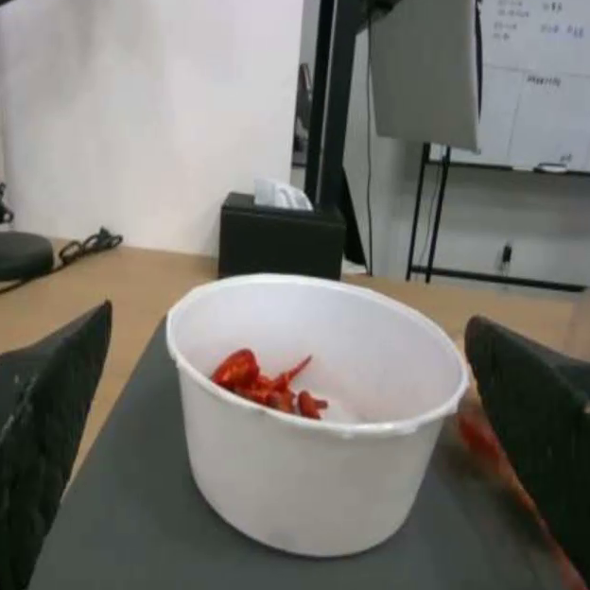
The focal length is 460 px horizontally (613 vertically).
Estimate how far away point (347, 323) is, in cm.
44.4
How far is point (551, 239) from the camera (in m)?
2.933
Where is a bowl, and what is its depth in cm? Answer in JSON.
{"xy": [325, 487], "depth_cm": 27.4}
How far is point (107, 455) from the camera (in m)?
0.372
